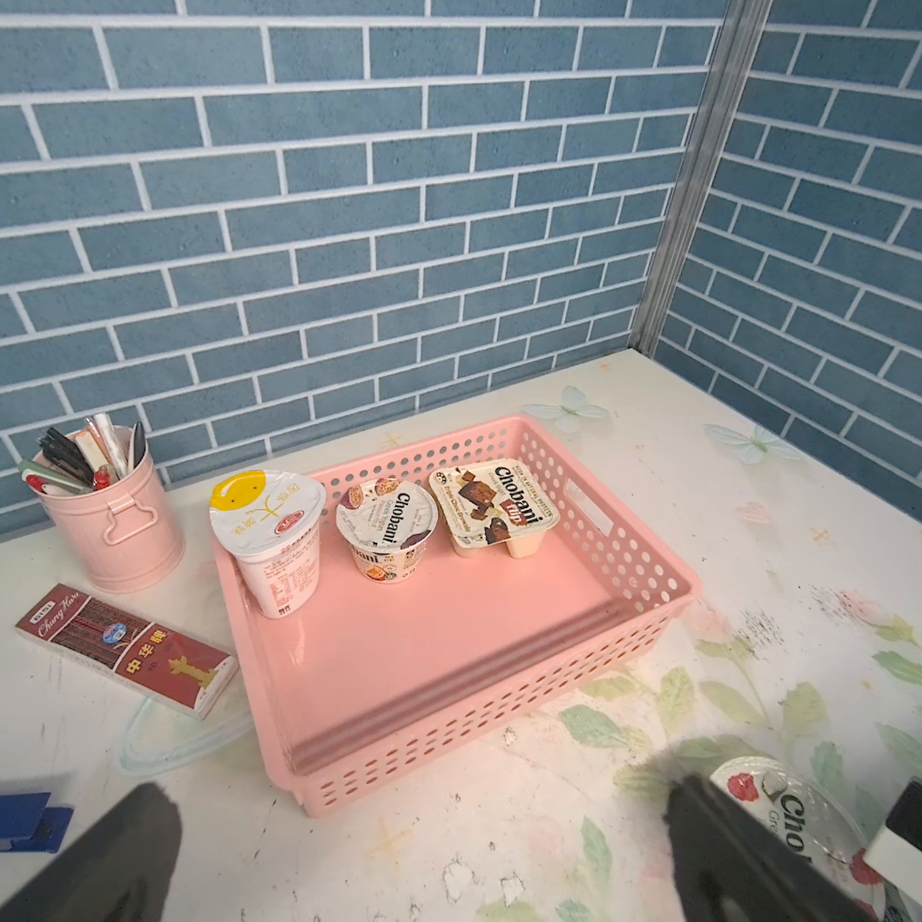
the pink basket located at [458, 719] distance from lens: 35.1 cm
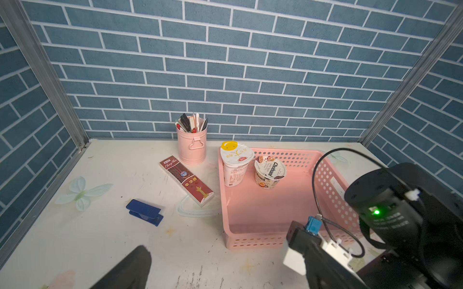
the basket located at [250, 240] distance from lens: 32.4 cm
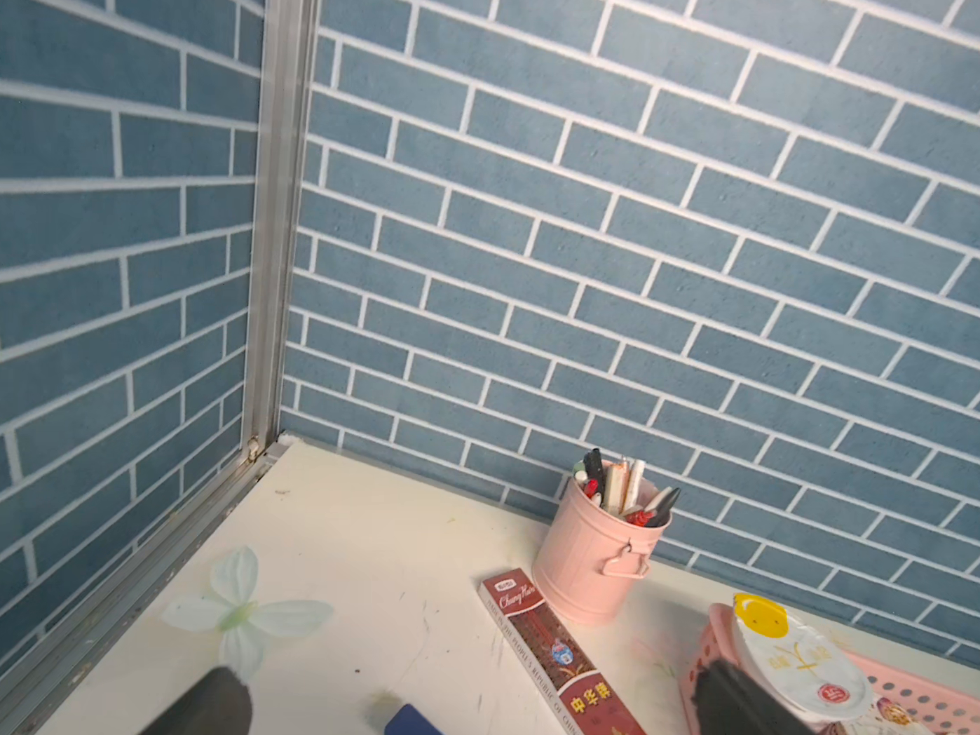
the taller yellow-topped cup distance from lens: 32.6 cm
